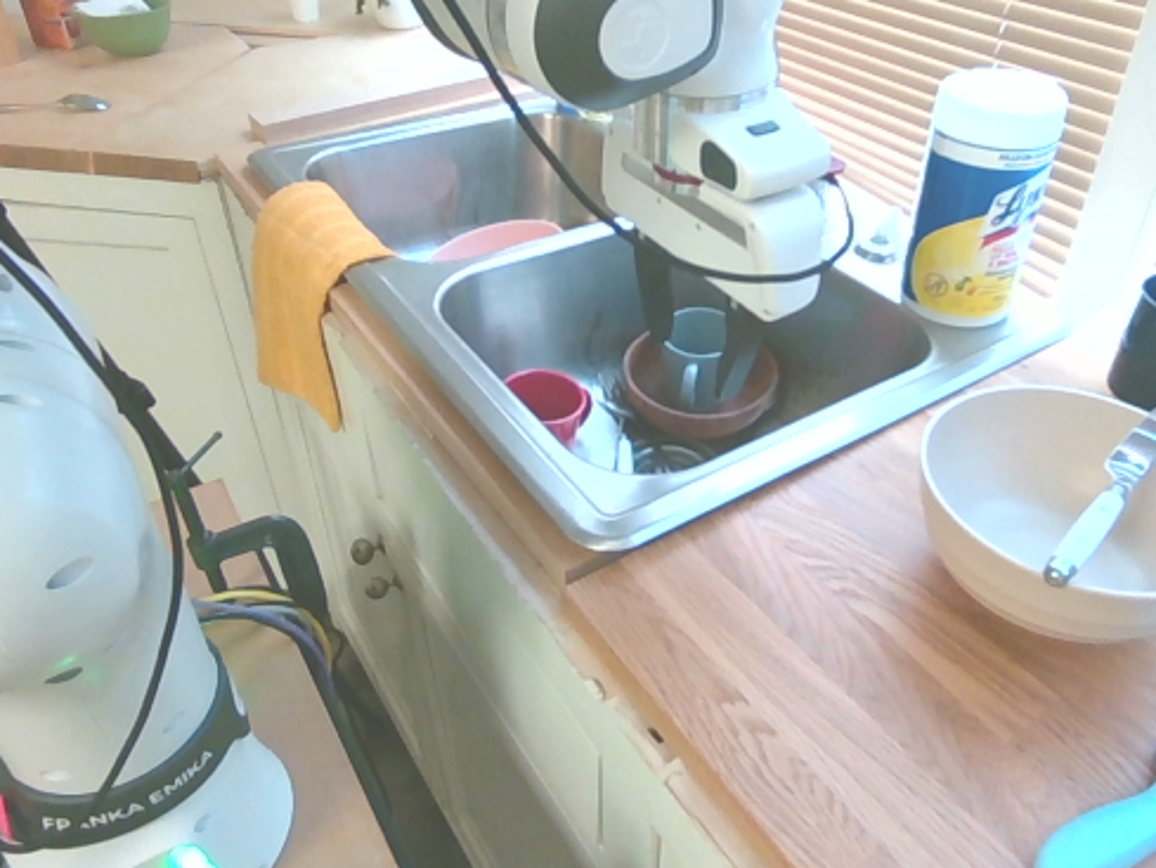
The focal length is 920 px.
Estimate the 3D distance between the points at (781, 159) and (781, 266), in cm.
6.0
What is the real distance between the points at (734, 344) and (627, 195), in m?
0.14
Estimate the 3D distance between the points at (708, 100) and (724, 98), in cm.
0.9
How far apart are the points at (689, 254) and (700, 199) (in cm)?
4.2
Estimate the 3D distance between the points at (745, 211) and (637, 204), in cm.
13.8
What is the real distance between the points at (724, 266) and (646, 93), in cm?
14.2
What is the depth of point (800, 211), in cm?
53.3
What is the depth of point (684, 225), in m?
0.61
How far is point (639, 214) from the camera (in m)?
0.65
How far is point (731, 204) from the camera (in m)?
0.54
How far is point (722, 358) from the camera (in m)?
0.64
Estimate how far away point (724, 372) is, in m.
0.64
